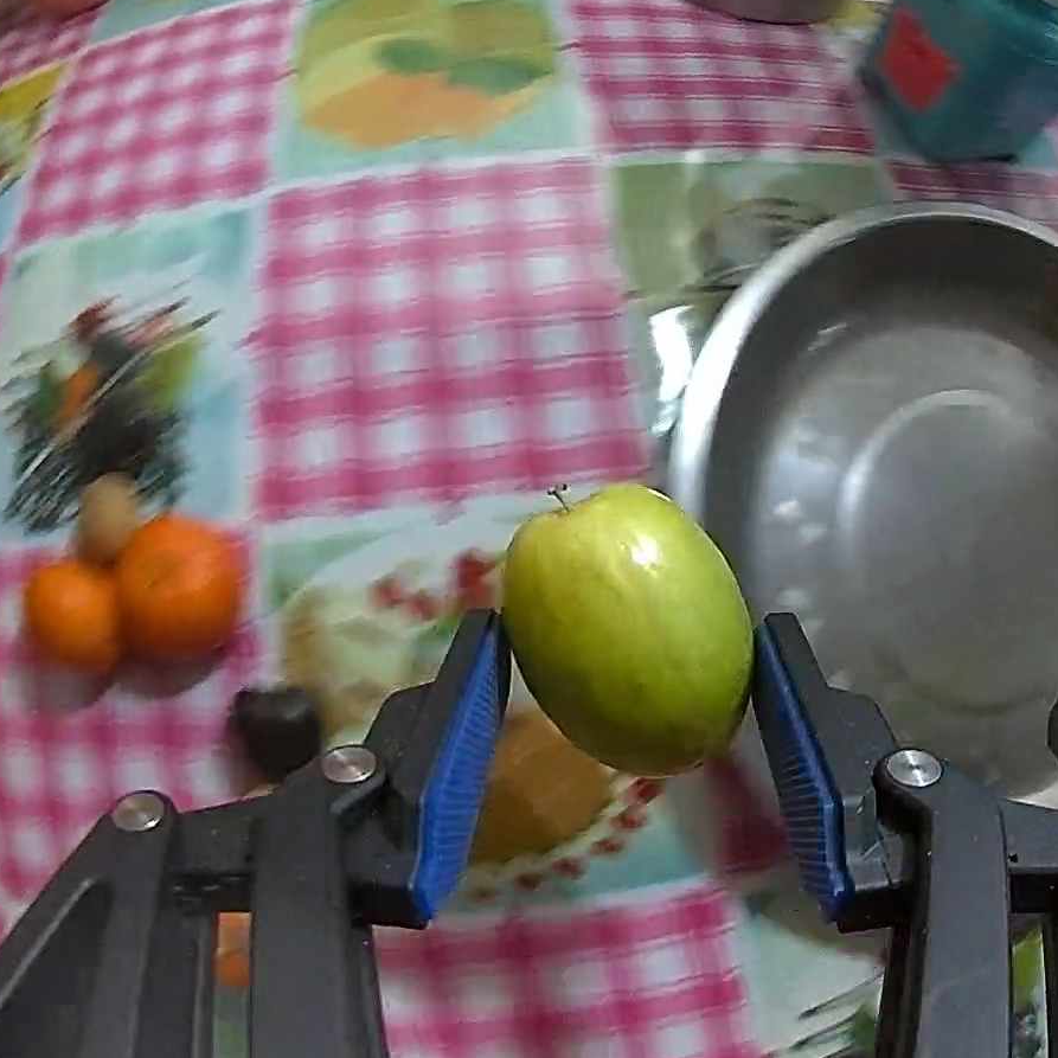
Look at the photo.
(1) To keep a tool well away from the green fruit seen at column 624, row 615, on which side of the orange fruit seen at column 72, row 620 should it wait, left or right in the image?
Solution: Left.
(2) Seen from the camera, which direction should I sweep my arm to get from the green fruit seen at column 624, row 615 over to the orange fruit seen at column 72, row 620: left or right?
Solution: Left.
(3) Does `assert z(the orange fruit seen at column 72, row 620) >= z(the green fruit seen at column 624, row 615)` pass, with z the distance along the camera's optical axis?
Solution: Yes.
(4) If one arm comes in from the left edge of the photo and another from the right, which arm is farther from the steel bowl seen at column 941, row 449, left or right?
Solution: Left.
